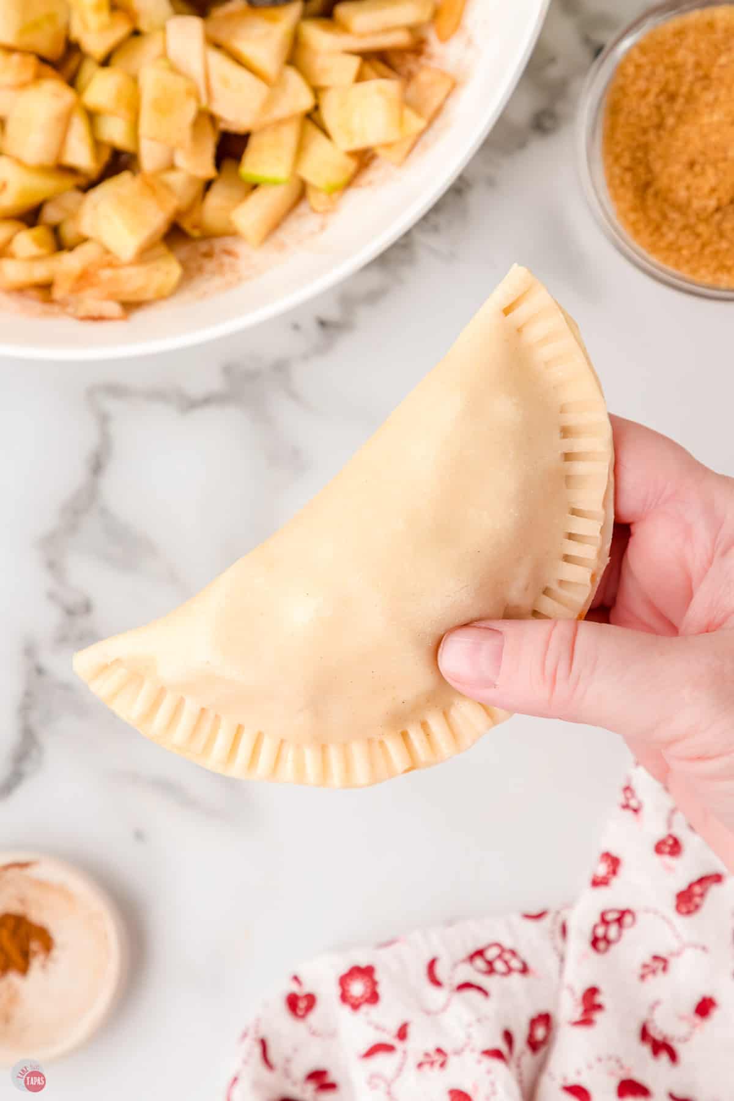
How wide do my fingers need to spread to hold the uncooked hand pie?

6.3 centimeters

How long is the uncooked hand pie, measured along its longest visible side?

12.2 centimeters

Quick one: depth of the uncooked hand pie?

32.8 centimeters

